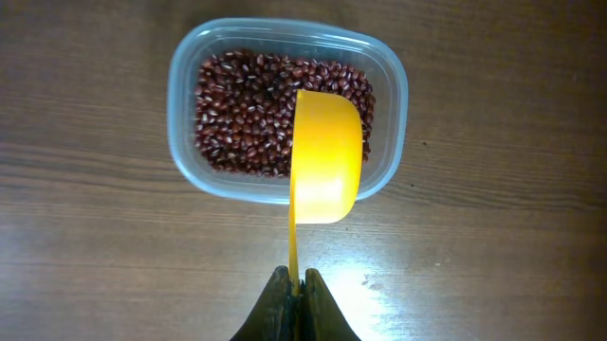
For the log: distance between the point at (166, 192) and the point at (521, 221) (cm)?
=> 36.7 centimetres
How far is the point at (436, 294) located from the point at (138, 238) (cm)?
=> 30.6 centimetres
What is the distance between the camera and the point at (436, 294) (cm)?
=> 33.0 centimetres
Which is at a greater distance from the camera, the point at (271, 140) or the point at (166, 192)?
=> the point at (166, 192)
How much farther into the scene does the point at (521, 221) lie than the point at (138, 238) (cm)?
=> 6.1 centimetres
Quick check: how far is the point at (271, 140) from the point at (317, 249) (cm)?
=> 12.9 centimetres
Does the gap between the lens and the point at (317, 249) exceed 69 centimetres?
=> nope
